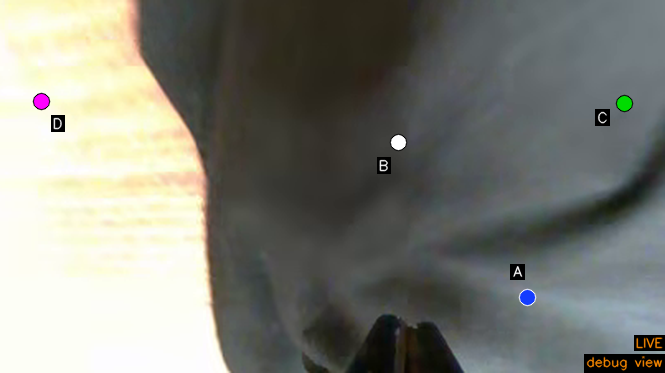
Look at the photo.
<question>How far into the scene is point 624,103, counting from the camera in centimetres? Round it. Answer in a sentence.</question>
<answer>Point 624,103 appears at a camera distance of 12 centimeters.</answer>
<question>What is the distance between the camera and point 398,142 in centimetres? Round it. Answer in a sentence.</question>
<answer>From the lens, point 398,142 is about 14 centimeters away.</answer>
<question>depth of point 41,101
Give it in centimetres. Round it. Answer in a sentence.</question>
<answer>The distance from the camera to point 41,101 is 15 centimeters.</answer>
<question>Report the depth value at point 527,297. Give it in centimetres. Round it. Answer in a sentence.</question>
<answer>As far as I can tell, point 527,297 is 15 centimeters from the camera.</answer>
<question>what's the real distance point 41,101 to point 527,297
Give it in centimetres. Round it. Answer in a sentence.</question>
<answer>The distance separating point 41,101 and point 527,297 is roughly 14 centimeters.</answer>
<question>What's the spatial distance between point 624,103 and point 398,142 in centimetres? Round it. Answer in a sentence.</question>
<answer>Point 624,103 and point 398,142 sit about 6 centimeters from each other.</answer>
